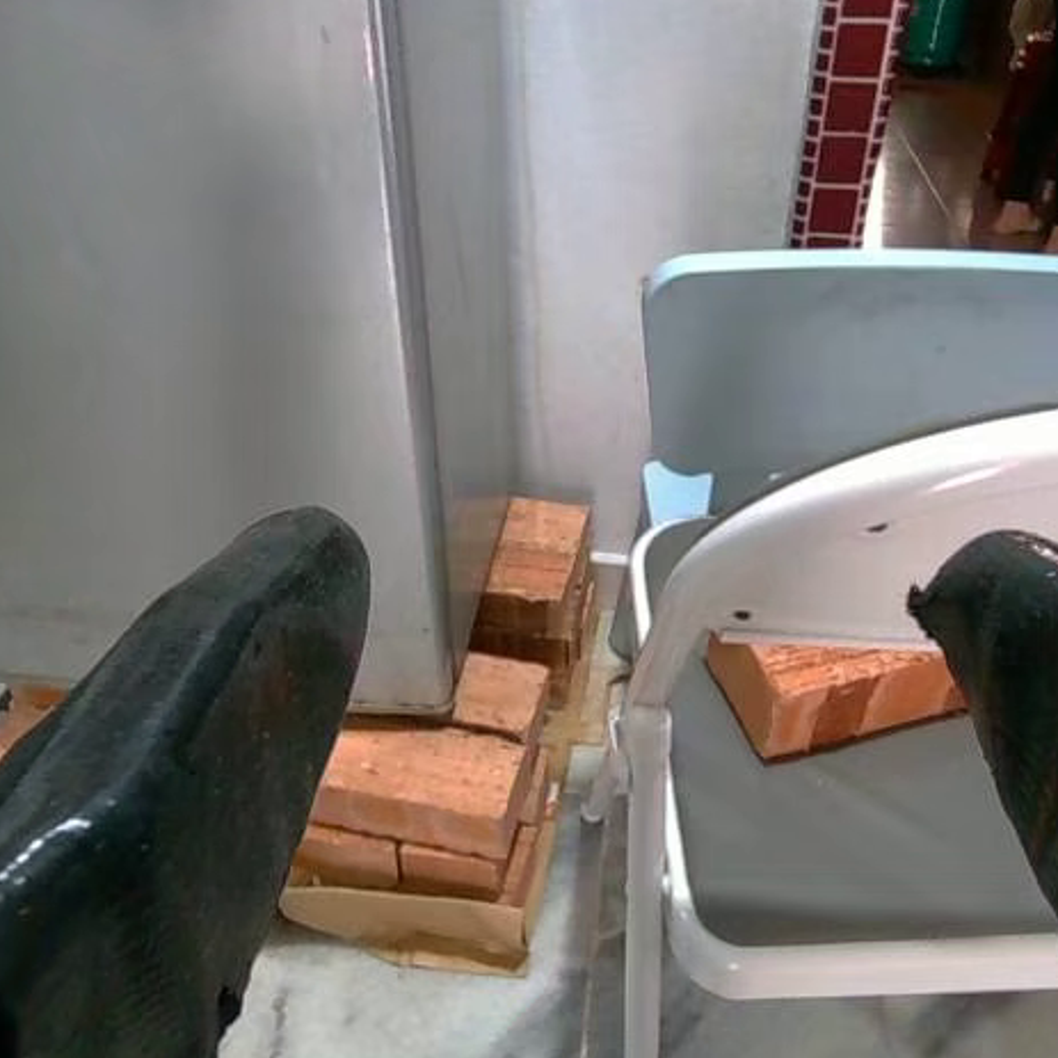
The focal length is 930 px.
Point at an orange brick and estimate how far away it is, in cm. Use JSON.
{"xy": [430, 787], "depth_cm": 78.6}
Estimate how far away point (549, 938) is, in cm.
88.0
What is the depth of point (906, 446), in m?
0.28
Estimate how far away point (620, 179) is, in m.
0.97
